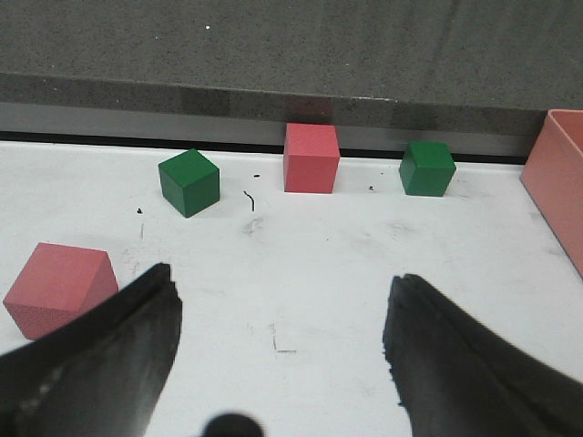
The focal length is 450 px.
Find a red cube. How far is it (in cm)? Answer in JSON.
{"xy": [311, 150], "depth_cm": 51.2}
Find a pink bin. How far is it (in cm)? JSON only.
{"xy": [551, 177], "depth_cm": 53.7}
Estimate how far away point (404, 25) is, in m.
0.691
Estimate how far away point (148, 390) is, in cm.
9.8
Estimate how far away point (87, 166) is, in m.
0.542
